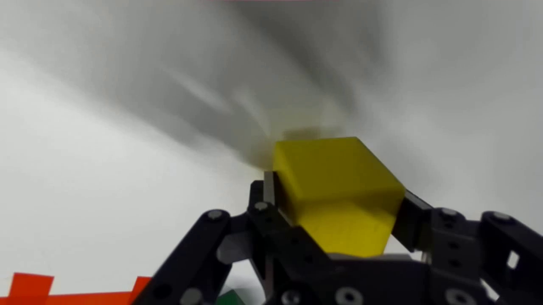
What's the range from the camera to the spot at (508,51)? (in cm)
21.1 cm
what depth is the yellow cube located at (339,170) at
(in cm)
14.7 cm
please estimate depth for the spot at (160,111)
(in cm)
14.0 cm
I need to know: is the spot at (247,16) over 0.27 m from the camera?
no
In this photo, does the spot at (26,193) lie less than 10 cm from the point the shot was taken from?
no
